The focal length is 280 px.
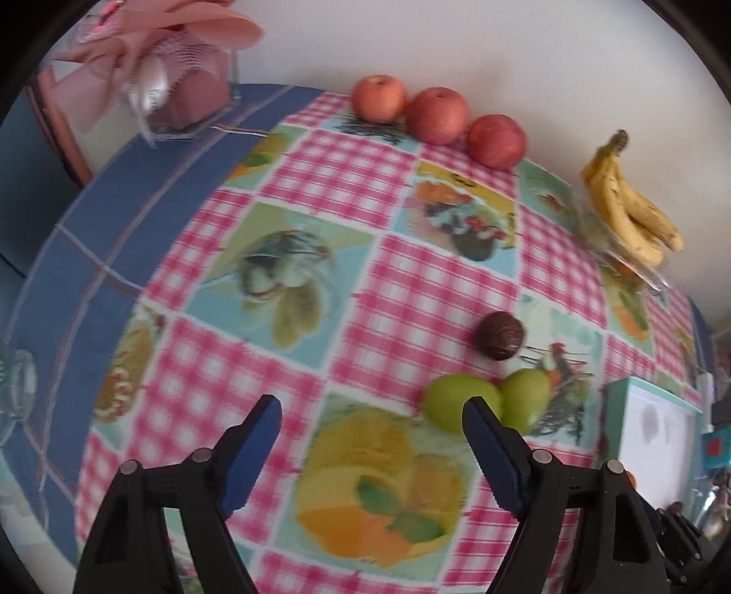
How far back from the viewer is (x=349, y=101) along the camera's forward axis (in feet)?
1.028

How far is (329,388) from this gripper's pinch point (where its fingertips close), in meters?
0.052

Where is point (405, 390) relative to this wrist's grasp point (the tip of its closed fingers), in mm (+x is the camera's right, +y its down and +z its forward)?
(23, 11, 50)

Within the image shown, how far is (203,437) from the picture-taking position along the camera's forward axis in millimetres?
150

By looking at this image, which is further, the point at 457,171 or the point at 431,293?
the point at 457,171

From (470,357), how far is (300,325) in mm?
123

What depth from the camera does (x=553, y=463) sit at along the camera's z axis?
6.4 cm

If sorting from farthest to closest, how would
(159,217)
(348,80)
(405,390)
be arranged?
(348,80) > (159,217) > (405,390)

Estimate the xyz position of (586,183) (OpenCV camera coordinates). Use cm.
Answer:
(25.8, -16.5, 22.9)

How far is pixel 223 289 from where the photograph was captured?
19.0cm

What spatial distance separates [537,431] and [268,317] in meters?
0.221

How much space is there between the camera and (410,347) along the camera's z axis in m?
0.192

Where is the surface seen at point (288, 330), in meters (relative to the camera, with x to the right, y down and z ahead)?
(-0.055, 0.006, 0.185)

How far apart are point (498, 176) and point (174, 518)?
0.464 meters

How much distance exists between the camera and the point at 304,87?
32.6 cm

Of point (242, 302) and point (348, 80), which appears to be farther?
point (348, 80)

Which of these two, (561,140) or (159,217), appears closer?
(159,217)

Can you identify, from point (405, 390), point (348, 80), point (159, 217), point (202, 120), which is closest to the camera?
point (405, 390)

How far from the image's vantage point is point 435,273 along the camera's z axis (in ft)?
0.703

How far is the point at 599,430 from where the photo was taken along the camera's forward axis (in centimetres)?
18.4

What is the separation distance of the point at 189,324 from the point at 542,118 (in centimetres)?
47.8

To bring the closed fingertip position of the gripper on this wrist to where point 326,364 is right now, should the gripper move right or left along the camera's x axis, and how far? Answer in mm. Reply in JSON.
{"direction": "left", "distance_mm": 28}

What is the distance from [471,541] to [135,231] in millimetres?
398

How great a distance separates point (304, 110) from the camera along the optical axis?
292 millimetres

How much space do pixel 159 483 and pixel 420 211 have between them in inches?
10.01

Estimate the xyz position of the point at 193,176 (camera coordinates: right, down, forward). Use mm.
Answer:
(-192, -158, 230)

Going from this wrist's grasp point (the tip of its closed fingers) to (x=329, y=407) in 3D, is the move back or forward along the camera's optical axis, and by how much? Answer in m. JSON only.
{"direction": "forward", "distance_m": 0.040}
